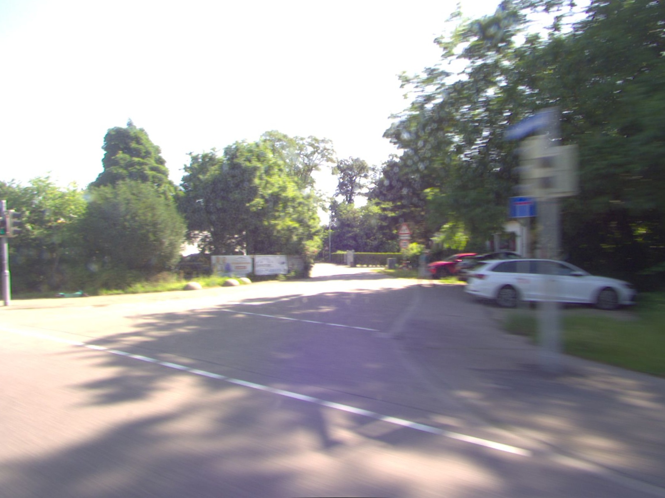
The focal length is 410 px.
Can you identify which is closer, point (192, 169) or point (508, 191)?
point (508, 191)

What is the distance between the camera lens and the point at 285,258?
26693 mm

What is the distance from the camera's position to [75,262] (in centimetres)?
1948

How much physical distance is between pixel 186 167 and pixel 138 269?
12475 millimetres

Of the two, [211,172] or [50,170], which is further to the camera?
[211,172]

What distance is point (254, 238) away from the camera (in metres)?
27.6

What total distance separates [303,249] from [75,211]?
43.1 feet

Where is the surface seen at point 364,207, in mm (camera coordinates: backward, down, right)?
(-77183, -7547, 6124)

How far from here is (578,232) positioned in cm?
1584

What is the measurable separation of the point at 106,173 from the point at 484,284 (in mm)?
22343

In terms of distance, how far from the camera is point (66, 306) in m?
13.4

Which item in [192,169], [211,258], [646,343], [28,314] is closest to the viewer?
[646,343]

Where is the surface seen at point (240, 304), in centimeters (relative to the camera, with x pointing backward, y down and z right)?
(-1219, 160, -272)

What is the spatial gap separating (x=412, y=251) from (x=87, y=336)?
108 ft

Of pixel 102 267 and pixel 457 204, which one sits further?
pixel 102 267

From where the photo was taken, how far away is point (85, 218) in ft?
63.4

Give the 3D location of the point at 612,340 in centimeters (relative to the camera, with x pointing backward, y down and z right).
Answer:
(-622, 137, 433)

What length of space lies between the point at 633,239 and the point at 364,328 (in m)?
14.5

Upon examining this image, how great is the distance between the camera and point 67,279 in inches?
730

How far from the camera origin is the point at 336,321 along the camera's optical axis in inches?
377

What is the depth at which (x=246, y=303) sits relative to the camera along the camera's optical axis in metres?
12.5

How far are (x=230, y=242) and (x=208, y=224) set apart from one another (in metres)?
1.79

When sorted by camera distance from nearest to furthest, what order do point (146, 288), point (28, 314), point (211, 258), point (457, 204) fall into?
point (28, 314), point (457, 204), point (146, 288), point (211, 258)
